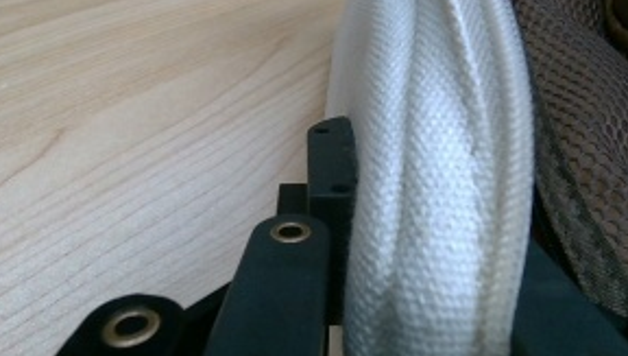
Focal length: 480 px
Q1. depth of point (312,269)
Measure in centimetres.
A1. Along the camera's viewing axis, point (312,269) is 7.0 centimetres out.

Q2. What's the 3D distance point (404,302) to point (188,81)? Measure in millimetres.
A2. The distance from point (404,302) to point (188,81) is 160 millimetres.

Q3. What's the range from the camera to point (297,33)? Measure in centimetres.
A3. The z-distance from the camera to point (297,33) is 24.2 centimetres.

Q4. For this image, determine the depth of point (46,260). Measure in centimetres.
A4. Point (46,260) sits 14.5 centimetres from the camera.

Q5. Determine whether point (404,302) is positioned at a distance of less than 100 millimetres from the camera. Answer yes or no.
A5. yes

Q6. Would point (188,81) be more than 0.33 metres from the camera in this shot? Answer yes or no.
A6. no

